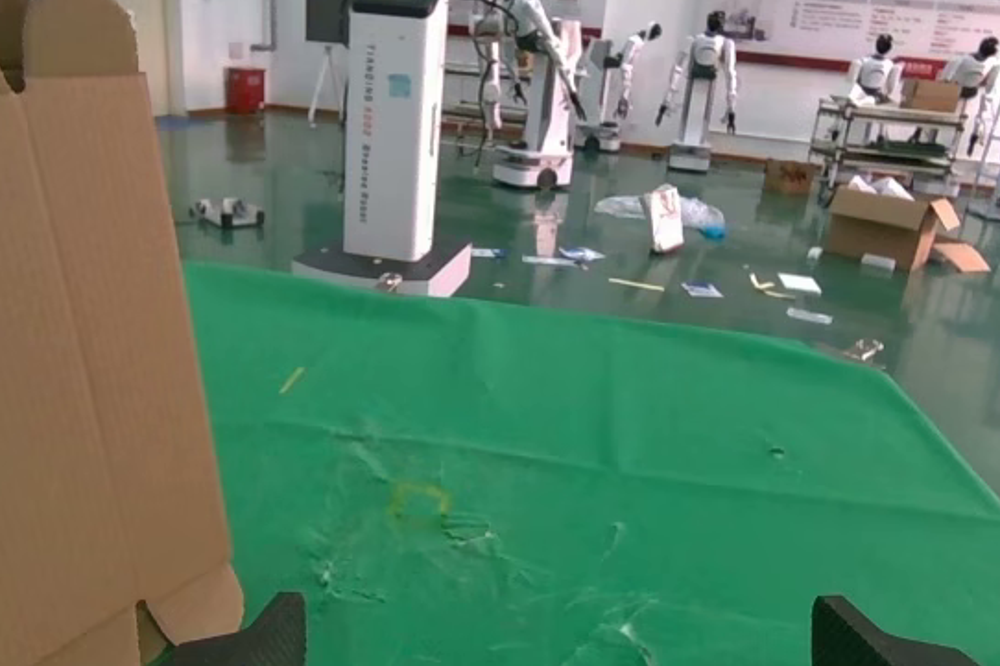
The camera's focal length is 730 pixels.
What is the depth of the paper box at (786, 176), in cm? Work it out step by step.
Real span ≈ 37.1 cm
Endpoints: (767, 174), (814, 180)
Span in the image = sqrt((814 - 767)^2 + (180 - 174)^2) = 47 px
Distance = focal length * real span / span in the image = 730 * 37.1 / 47 = 576.2 cm
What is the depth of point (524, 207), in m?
4.67
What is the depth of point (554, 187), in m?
5.30
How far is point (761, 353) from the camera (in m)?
0.76
